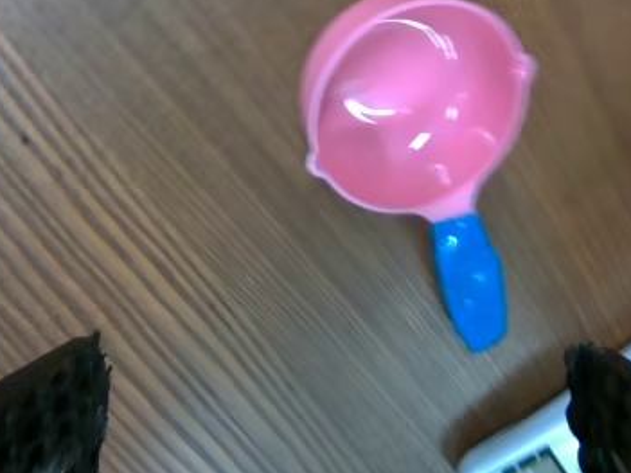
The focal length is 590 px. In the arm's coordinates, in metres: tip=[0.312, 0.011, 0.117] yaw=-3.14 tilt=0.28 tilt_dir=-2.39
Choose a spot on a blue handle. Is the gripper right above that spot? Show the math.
Blue handle: pixel (470, 285)
Going straight down, the gripper lands at: (274, 165)
Error right in the picture ≈ 0.073 m
Error up in the picture ≈ -0.045 m
Picture right, in the arm's axes = (cos(yaw), sin(yaw)) = (cos(-3.14), sin(-3.14)) = (-1.000, -0.002)
Picture up, in the arm's axes = (-sin(yaw), cos(yaw)) = (0.002, -1.000)
Move = error right × picture right + error up × picture up = 0.073 × (-1.000, -0.002) + (-0.045) × (0.002, -1.000) = (-0.073, 0.045) m
New position = tip + move = (0.312, 0.011) + (-0.073, 0.045) = (0.239, 0.056) m
Length of the move = √((-0.073)² + 0.045²) = 0.086 m
Lined up (within 0.02 m)? 0.086 ≥ 0.02, so no
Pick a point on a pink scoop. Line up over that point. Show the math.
Pink scoop: pixel (412, 105)
Going straight down, the gripper lands at: (274, 165)
Error right in the picture ≈ 0.050 m
Error up in the picture ≈ 0.024 m
Picture right, in the arm's axes = (cos(yaw), sin(yaw)) = (cos(-3.14), sin(-3.14)) = (-1.000, -0.002)
Picture up, in the arm's axes = (-sin(yaw), cos(yaw)) = (0.002, -1.000)
Move = error right × picture right + error up × picture up = 0.050 × (-1.000, -0.002) + 0.024 × (0.002, -1.000) = (-0.050, -0.024) m
New position = tip + move = (0.312, 0.011) + (-0.050, -0.024) = (0.262, -0.013) m
Length of the move = √((-0.050)² + (-0.024)²) = 0.055 m
Lined up before the move (within 0.02 m)? 0.055 ≥ 0.02, so no
